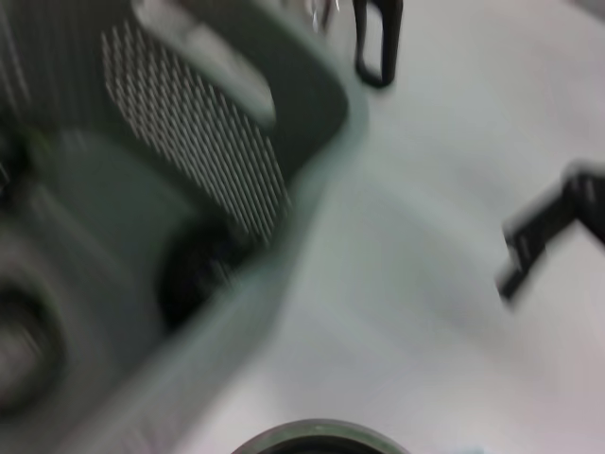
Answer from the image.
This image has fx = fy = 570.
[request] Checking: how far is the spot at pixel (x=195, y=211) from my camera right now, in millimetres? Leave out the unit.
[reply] 449
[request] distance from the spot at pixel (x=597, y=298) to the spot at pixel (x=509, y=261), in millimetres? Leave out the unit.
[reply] 78
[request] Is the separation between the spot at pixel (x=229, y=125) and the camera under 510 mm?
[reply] Yes.
